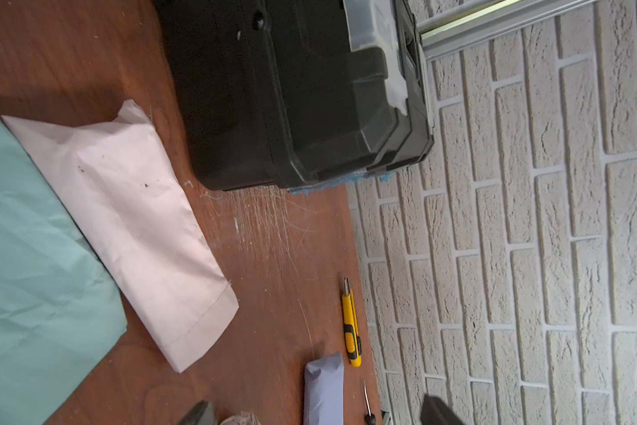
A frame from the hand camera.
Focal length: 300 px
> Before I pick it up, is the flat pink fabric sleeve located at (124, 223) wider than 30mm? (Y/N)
Y
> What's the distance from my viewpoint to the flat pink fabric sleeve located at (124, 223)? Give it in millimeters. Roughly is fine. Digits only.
201
